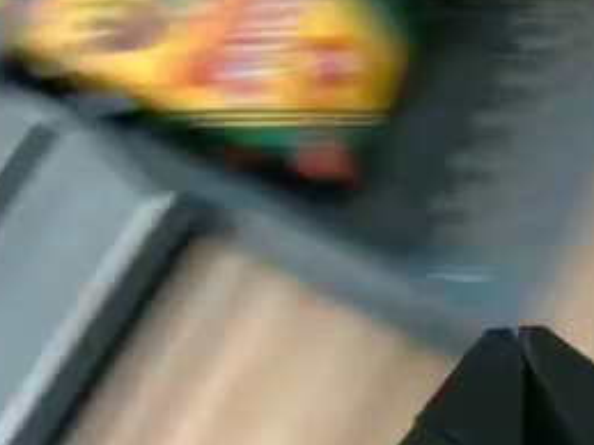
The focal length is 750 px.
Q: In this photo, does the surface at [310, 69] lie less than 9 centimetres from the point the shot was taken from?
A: no
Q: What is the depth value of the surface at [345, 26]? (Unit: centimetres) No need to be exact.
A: 23
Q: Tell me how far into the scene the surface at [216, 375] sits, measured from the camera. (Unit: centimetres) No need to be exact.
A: 39
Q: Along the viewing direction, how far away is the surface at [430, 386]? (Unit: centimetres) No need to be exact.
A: 34
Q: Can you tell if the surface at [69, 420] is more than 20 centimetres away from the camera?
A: yes
